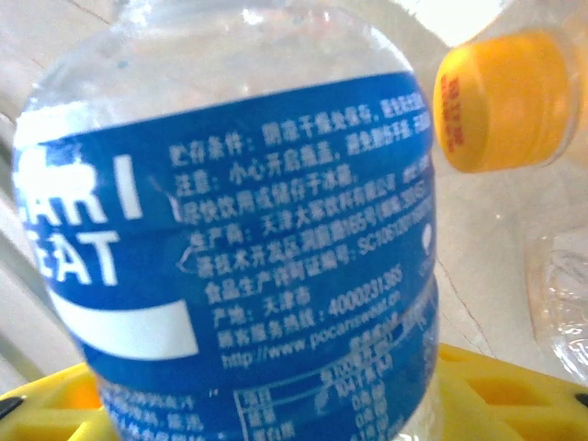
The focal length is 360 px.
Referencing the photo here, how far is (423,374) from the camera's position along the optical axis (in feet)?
0.199

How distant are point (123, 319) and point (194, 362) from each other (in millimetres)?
11

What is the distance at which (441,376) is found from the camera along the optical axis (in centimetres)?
7.0

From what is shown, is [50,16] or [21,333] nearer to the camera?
[50,16]

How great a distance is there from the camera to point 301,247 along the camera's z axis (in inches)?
1.90

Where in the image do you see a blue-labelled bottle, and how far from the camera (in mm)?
(266,256), 47 mm

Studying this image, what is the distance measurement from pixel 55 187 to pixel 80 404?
0.044 m

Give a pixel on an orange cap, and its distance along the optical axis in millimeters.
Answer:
[505,100], 73 millimeters

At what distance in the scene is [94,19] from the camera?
0.354 ft

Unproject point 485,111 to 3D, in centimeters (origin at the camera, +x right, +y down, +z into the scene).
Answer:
(4.0, -2.3, 7.4)

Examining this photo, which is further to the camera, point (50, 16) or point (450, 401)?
point (50, 16)

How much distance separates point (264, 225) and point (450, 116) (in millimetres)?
62

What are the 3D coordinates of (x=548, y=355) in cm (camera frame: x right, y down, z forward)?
(9.7, 5.0, 13.4)

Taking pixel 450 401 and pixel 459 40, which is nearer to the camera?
pixel 450 401

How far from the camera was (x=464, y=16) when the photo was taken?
10.5cm

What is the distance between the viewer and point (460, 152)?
85mm

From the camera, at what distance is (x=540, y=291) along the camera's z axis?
0.128 metres

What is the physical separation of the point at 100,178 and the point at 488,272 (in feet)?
0.416

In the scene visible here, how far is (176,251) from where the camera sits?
0.148 ft
